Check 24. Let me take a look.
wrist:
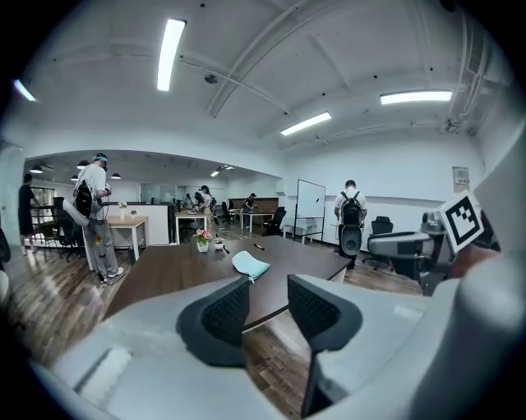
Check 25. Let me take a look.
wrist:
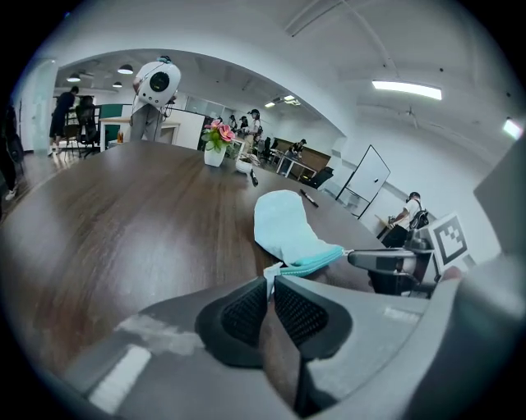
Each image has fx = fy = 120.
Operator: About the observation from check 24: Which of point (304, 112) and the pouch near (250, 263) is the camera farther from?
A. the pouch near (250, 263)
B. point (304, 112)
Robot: B
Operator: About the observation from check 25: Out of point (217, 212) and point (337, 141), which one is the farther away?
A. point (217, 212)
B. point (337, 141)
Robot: B
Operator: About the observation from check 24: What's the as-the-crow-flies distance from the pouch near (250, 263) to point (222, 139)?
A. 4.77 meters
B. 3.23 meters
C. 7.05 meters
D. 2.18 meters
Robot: B
